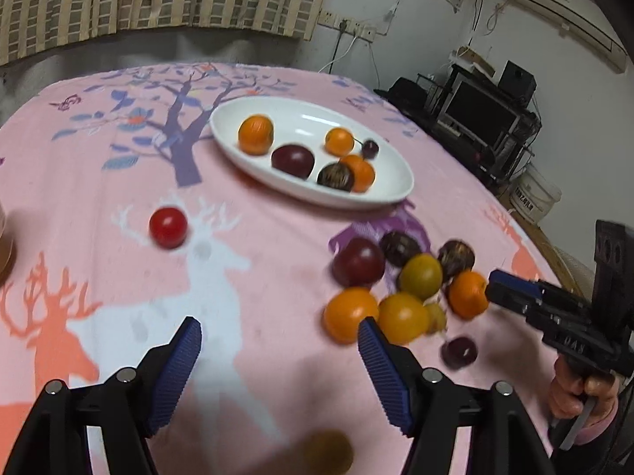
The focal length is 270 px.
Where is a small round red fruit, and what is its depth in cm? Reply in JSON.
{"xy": [168, 227], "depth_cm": 17.9}
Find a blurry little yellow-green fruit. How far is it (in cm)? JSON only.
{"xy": [329, 453], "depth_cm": 12.1}
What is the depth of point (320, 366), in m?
0.157
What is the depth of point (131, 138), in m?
0.271
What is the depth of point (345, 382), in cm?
15.3
